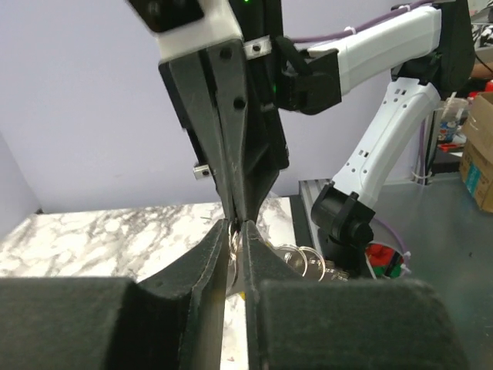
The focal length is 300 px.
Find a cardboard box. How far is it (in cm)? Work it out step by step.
Position in the image: (476, 163)
Edge pixels: (476, 97), (476, 201)
Span in the image = 201 - 97 = 104 px
True span ~ 21.9 cm
Depth = focal length * true span / span in the image = 300 * 21.9 / 104 = 63.2 cm
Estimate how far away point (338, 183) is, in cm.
47.2
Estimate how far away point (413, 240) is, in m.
0.570
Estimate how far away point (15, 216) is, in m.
0.780
